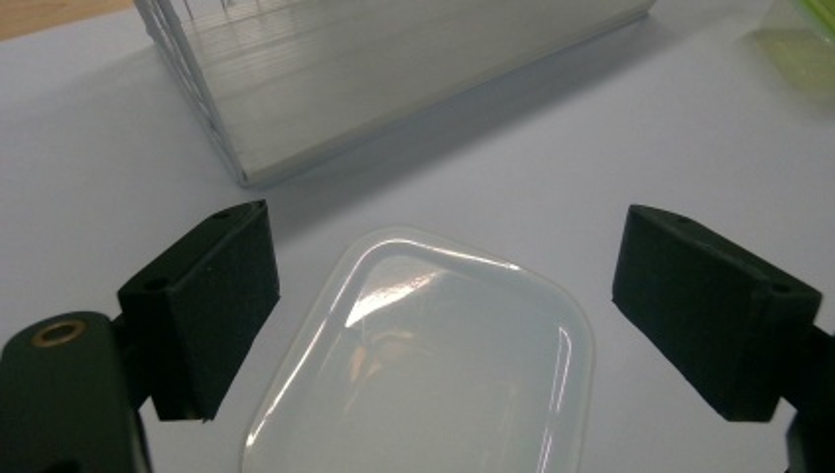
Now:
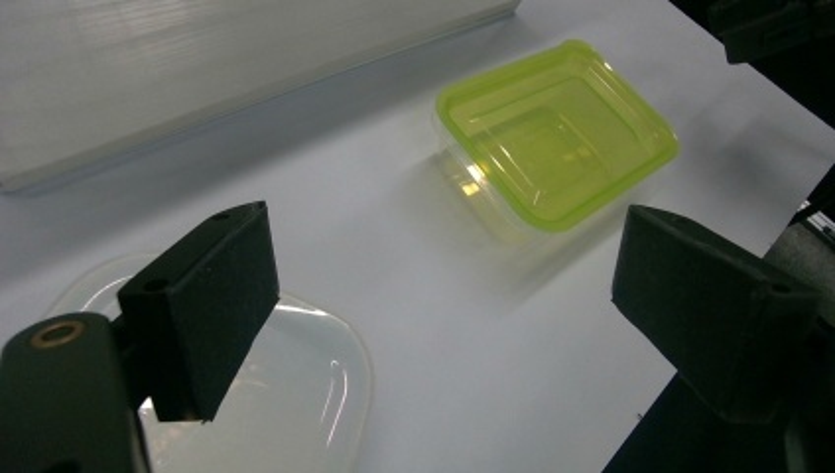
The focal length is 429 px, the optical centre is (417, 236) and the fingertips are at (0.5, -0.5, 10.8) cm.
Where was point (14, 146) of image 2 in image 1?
[254, 149]
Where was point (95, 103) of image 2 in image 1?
[303, 113]
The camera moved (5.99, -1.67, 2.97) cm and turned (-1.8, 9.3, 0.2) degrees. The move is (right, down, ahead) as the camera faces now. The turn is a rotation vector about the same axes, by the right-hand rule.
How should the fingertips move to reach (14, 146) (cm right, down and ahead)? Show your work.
Same point in image 1: (254, 149)
Lens distortion: small
With the camera's turn undone = (254, 149) rotated by (1.8, -9.3, -0.2) degrees = (166, 128)
Disparity in x = 166 - 14 = 152 px
Pixels from centre = 166 - 417 = -251 px
Depth = (focal length * move right - pixels from centre * move ahead) / disparity = (429 * 5.99 - (-251) * 2.97) / 152 = (2569.71 - (-745.47)) / 152 = 3315.18 / 152 = 21.8 cm
Right of the camera ~ -20.7 cm
Down from the camera ~ -4.6 cm
From the fingertips = (right, down, depth) - fingertips = (-20.7, -4.6, 21.8) - (0.5, -0.5, 10.8) = (-21.2, -4.1, 11.0) cm
Between the fingers? no
